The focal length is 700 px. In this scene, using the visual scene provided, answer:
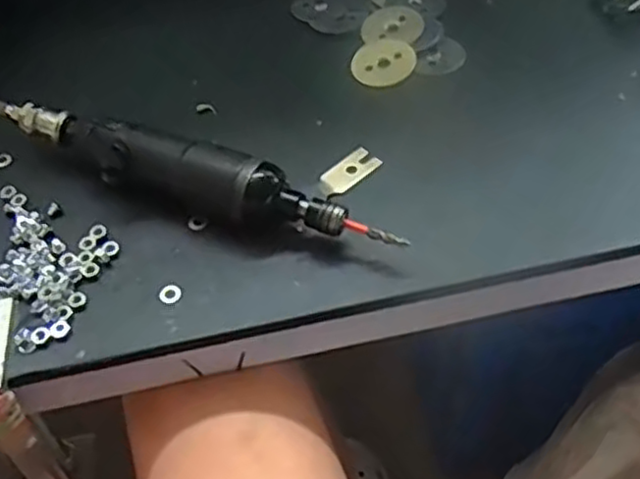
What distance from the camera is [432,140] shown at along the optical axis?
47.9 cm

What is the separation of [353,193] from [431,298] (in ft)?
0.276

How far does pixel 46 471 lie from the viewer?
0.461 metres

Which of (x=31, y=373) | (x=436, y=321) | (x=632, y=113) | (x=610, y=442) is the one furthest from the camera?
(x=610, y=442)

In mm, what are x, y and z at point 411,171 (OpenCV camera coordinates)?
(60, -44, 460)

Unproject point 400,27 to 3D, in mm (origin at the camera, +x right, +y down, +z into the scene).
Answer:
(61, -160, 534)

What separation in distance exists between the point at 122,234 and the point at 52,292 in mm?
57

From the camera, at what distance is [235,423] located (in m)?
0.407

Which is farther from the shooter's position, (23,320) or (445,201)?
(445,201)

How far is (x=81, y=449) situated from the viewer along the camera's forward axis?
0.516 metres

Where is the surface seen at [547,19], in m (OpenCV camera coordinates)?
(0.173, -0.168, 0.541)

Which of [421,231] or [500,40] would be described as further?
[500,40]

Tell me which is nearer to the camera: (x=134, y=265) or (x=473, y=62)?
(x=134, y=265)

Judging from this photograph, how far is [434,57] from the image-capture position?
521 millimetres

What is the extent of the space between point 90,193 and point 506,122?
0.284 metres

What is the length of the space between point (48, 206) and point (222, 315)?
147 millimetres

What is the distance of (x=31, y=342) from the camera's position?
39.3cm

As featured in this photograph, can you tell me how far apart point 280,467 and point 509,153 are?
9.82 inches

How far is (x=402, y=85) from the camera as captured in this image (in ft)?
1.673

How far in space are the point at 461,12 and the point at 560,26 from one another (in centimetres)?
7.4

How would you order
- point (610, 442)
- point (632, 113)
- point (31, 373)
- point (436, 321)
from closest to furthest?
point (31, 373) < point (436, 321) < point (632, 113) < point (610, 442)

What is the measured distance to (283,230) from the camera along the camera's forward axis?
430 millimetres

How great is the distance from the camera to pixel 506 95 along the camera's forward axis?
500mm
